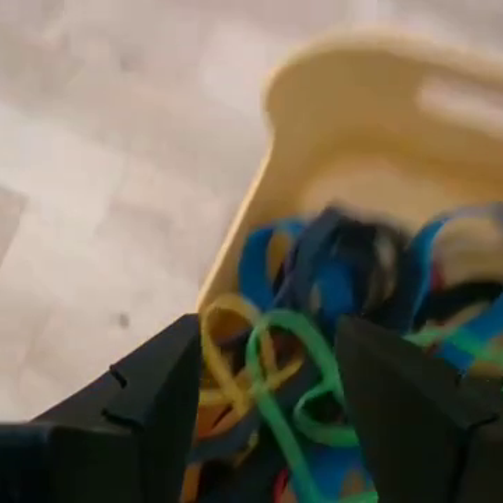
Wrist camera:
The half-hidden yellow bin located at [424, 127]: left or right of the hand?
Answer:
Horizontally, the half-hidden yellow bin located at [424, 127] is offset from the gripper to the right.
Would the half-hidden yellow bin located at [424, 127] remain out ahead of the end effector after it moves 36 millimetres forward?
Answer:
Yes.
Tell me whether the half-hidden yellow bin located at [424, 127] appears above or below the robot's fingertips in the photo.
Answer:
In the photo, the half-hidden yellow bin located at [424, 127] is above the robot's fingertips.
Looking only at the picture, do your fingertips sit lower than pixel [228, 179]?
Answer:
Yes.
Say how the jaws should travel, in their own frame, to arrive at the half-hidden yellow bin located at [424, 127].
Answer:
In the gripper's frame, the offset from the fingertips to the half-hidden yellow bin located at [424, 127] is 65 millimetres right, 41 millimetres up and 79 millimetres forward.
